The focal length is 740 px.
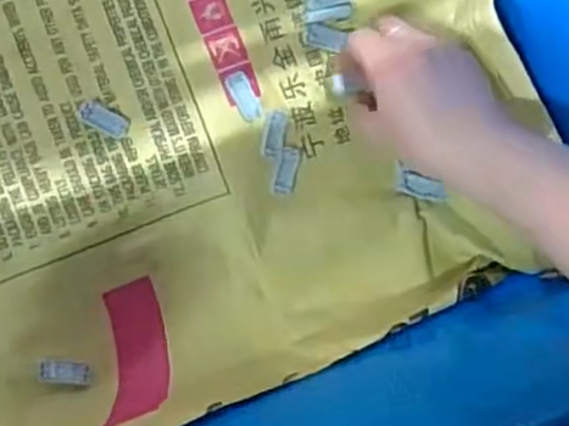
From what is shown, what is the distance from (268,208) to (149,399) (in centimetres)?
15.8

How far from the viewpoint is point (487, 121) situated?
17.54 inches

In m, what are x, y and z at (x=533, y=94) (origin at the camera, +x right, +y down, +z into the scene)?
(0.151, -0.076, 0.504)

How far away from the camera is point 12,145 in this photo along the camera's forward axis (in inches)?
18.98

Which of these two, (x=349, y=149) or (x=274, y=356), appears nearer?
(x=274, y=356)

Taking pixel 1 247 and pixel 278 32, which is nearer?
pixel 1 247

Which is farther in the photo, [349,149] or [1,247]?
[349,149]

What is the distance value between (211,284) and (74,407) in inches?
4.96

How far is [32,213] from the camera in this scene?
489 mm

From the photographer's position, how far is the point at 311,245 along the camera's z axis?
55.0cm

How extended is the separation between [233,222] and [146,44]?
5.51 inches

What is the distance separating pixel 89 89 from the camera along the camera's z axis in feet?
1.638

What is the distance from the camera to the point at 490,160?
1.437 ft

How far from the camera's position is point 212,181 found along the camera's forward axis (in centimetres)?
52.7

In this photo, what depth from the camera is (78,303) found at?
0.504 m

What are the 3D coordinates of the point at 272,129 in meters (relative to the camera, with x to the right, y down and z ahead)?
(-0.010, -0.060, 0.539)

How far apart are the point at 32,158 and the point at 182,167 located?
0.105 meters

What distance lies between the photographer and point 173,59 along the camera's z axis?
0.514m

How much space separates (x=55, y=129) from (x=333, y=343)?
0.235 m

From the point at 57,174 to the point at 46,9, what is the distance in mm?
116

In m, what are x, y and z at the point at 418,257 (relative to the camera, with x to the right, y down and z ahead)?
(0.090, 0.030, 0.561)
